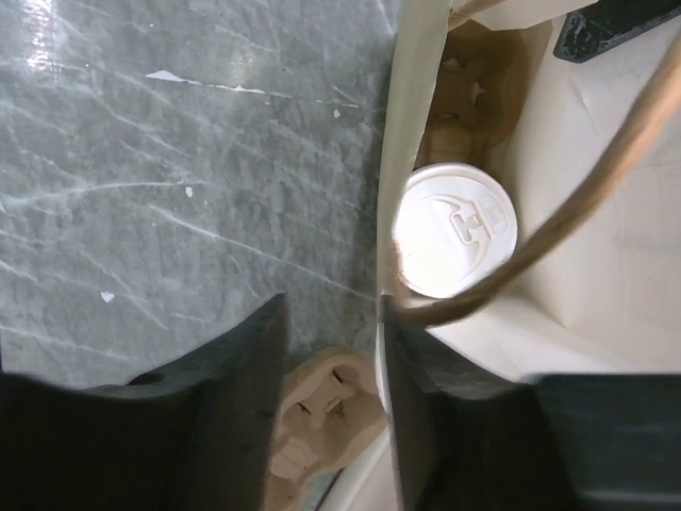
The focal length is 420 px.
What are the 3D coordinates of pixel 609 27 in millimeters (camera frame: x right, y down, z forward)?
(95, -83, 151)

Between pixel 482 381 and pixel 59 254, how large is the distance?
0.343 m

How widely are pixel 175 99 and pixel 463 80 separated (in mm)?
246

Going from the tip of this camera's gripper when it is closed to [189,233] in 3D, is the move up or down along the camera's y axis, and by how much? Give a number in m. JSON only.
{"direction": "up", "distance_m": 0.035}

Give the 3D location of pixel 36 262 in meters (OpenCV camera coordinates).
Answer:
(-0.234, 0.007, 0.310)

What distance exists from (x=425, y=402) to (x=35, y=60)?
0.350 meters

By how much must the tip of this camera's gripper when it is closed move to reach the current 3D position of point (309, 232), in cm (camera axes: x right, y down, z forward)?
(-3.1, -3.7, 23.7)

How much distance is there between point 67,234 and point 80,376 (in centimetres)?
11.9

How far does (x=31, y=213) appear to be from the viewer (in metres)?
0.302

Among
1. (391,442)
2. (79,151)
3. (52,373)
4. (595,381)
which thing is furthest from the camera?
(391,442)

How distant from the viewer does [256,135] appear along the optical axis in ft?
1.143

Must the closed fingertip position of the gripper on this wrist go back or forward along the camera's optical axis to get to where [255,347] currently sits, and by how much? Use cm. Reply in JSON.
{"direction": "back", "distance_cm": 5.3}

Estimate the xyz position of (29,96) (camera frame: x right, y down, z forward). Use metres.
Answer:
(-0.220, -0.108, 0.285)

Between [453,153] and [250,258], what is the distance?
202mm

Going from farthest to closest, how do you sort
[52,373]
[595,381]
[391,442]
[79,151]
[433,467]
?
[391,442], [52,373], [79,151], [433,467], [595,381]

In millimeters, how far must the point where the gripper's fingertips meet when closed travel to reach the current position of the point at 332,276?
258

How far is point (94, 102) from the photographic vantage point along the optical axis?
0.300 metres

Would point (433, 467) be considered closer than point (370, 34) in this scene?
Yes

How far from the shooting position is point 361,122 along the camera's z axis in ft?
1.247

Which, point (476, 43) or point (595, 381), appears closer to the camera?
point (595, 381)

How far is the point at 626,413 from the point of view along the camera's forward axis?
0.105 ft

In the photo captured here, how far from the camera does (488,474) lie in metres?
0.044

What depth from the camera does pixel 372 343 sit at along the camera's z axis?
444mm

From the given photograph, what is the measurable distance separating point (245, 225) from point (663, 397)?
13.82 inches

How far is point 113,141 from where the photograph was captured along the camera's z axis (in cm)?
31.0

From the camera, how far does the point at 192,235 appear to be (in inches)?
13.71
